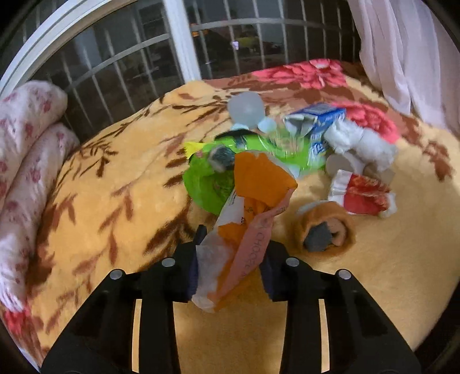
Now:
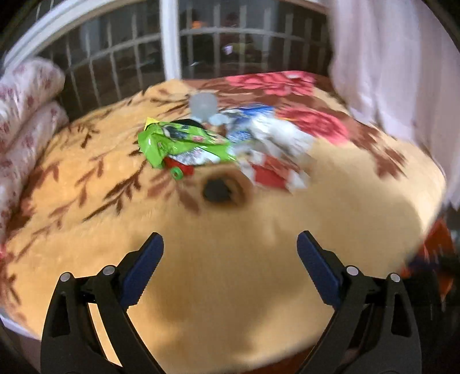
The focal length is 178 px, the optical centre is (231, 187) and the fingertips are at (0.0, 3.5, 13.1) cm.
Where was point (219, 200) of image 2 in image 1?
[323, 248]
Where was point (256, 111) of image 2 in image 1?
[332, 116]
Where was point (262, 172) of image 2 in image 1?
[352, 197]
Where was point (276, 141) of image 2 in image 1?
[359, 154]
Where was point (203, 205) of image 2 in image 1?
[303, 256]
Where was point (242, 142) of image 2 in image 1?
[316, 157]
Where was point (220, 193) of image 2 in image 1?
[323, 239]
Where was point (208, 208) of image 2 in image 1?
[309, 259]
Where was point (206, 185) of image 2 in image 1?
[307, 232]
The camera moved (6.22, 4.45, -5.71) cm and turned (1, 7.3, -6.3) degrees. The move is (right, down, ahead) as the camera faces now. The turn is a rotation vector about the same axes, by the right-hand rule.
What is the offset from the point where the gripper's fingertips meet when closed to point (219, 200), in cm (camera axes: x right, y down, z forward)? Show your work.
Same point in image 1: (323, 248)
Lens distortion: too large to triangulate
Depth ≈ 18.5 cm
Right of the camera = (x − centre x) × depth ÷ focal length = (219 − 231) × 18.5 ÷ 178 = -1.2 cm
Down from the camera = (y − centre y) × depth ÷ focal length = (200 − 187) × 18.5 ÷ 178 = 1.4 cm
Offset = (right, down, depth) − fingertips = (-1.2, 1.4, 18.5) − (0.0, 3.5, 13.1) = (-1.2, -2.1, 5.4) cm
Between the fingers? no
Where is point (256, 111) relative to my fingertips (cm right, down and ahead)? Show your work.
Same point in image 1: (332, 116)
Lens distortion: too large to triangulate
Depth ≈ 23.6 cm
Right of the camera ≈ 3.6 cm
Down from the camera ≈ -10.9 cm
Offset = (right, down, depth) − fingertips = (3.6, -10.9, 23.6) − (0.0, 3.5, 13.1) = (3.6, -14.4, 10.5) cm
Between the fingers? no
